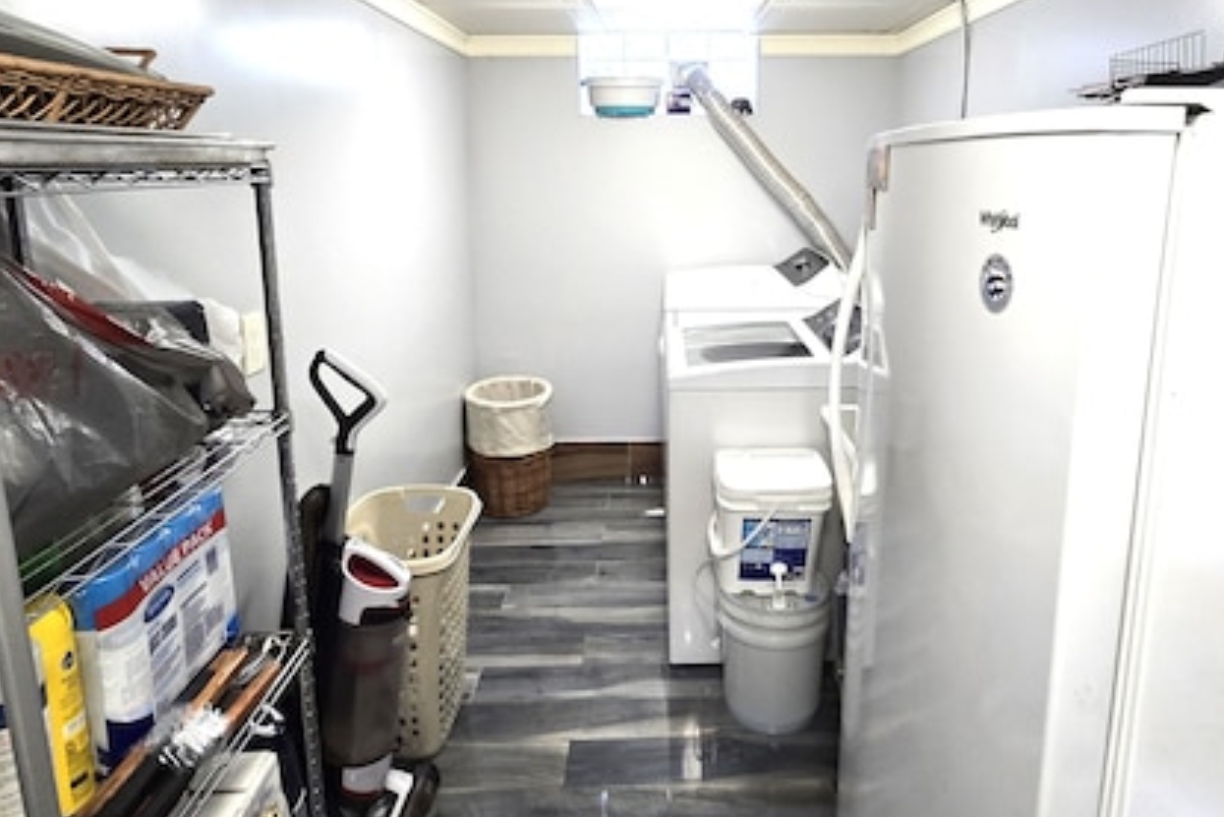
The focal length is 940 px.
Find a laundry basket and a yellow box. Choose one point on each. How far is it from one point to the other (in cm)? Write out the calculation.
Laundry basket: pixel (432, 600), depth ≈ 222.8 cm
Yellow box: pixel (63, 700), depth ≈ 99.3 cm
Offset across the image ≈ 27.1 cm
Depth offset = 222.8 - 99.3 = 123.5 cm
Total distance = sqrt(offset across the image^2 + depth offset^2) = sqrt(27.1^2 + 123.5^2) = 126.4 cm
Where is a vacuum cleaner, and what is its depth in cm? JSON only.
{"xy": [361, 665], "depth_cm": 178.8}
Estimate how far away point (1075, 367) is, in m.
0.920
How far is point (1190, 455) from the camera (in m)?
0.899
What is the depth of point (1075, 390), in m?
0.921
